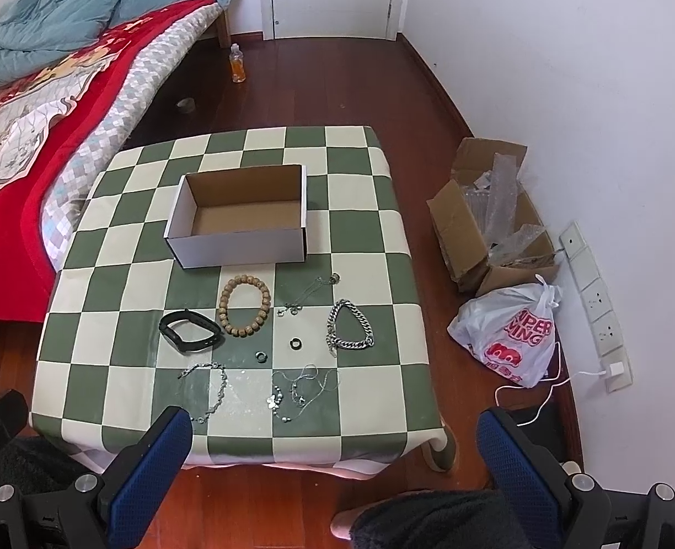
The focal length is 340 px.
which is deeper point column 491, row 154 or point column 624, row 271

point column 491, row 154

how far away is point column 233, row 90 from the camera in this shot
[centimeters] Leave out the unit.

156.4

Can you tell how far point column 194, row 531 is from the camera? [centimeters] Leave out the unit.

58.6

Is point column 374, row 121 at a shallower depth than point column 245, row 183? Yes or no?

No

